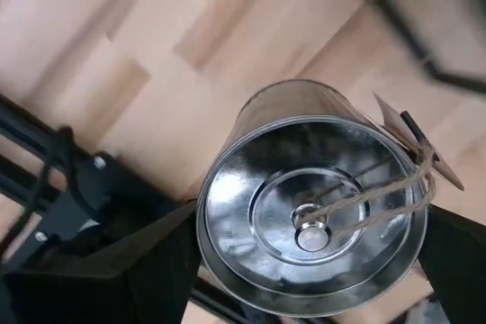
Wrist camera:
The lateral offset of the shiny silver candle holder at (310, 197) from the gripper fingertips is 0.2 cm to the left.
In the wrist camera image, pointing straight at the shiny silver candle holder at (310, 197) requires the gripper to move up.
